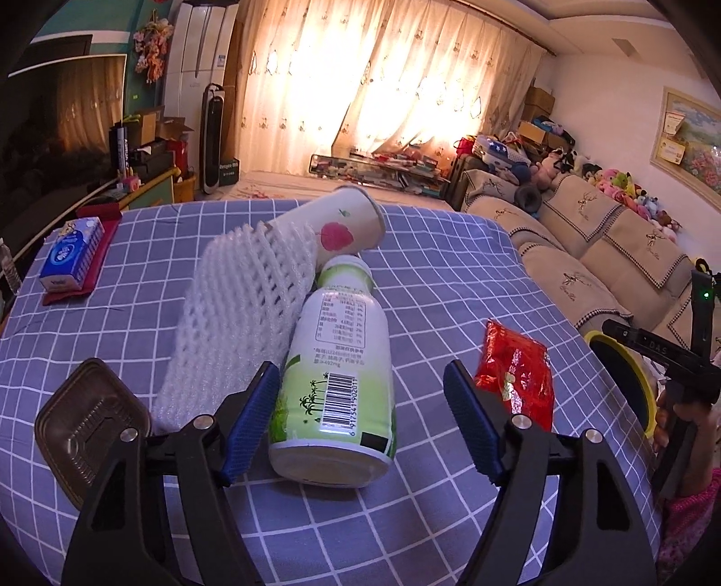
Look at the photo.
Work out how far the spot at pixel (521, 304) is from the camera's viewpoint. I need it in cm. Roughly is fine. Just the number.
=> 28
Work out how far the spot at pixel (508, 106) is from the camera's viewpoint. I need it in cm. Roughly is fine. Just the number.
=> 203
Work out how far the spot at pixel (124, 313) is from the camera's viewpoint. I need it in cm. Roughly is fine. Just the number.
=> 15
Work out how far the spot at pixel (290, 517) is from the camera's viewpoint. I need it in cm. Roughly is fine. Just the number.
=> 10
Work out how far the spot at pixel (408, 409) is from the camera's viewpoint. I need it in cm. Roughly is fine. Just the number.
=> 16
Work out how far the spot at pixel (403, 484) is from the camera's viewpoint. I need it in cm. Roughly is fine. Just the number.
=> 12
